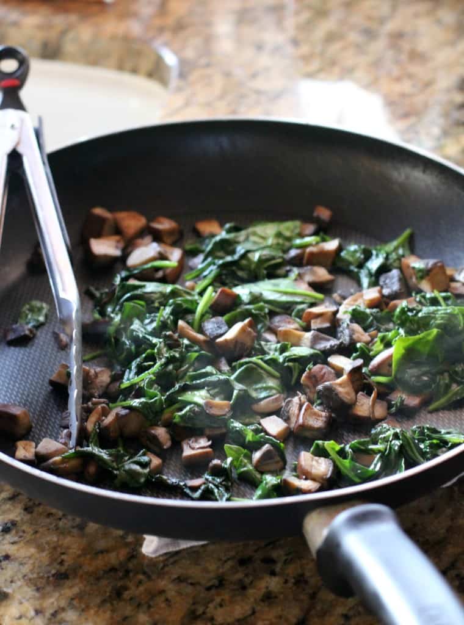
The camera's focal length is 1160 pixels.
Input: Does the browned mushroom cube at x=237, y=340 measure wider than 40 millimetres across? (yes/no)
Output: No
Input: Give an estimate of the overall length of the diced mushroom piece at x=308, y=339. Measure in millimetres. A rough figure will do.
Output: 37 millimetres
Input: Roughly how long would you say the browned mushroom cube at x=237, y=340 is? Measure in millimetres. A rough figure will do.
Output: 26 millimetres
